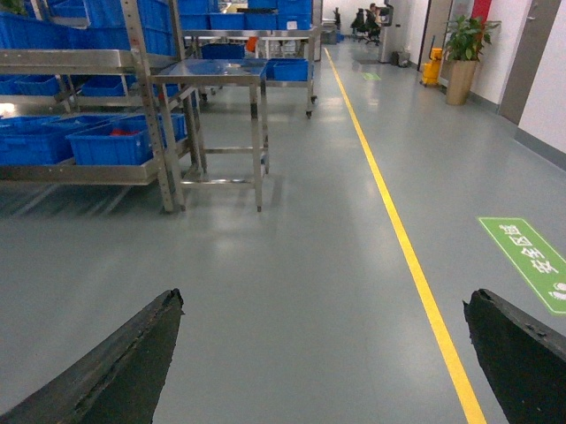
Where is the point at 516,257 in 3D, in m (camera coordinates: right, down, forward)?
(1.132, 0.184, 1.757)

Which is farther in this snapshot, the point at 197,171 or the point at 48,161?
the point at 197,171

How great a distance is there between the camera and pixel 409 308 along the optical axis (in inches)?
57.07

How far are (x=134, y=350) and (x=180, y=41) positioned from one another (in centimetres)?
248.8

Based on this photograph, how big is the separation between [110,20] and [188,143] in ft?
2.83

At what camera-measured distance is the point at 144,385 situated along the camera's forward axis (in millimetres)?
80

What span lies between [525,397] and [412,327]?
140.8 centimetres

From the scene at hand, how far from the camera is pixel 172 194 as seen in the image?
7.203 feet

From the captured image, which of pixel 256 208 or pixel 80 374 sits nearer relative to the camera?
pixel 80 374

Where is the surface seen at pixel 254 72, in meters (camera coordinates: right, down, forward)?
(-0.173, -0.754, 1.808)

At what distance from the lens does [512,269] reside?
1673 mm

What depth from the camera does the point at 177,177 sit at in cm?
203.0

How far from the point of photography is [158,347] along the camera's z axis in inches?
3.33

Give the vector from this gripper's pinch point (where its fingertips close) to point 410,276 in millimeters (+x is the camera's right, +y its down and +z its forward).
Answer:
(551, 236, 1522)

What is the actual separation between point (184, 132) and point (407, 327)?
2054 millimetres

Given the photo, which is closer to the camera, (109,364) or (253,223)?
(109,364)

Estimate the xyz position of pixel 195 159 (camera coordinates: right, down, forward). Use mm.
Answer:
(-677, -444, 2586)

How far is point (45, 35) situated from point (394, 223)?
6.814ft

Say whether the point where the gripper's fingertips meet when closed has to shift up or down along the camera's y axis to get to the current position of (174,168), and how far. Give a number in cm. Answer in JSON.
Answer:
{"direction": "up", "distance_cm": 31.6}

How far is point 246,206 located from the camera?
86.86 inches

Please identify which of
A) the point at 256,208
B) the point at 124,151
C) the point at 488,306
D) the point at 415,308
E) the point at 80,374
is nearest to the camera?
the point at 80,374

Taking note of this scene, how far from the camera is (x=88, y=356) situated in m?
0.07

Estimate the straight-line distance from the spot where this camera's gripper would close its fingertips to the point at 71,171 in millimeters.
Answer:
2079

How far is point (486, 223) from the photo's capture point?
2.03m

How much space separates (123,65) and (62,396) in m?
1.81

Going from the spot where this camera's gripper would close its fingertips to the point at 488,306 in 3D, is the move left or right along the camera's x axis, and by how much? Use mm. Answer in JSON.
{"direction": "right", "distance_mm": 44}

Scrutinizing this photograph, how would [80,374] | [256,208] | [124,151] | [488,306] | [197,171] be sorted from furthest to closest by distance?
[197,171]
[256,208]
[124,151]
[488,306]
[80,374]
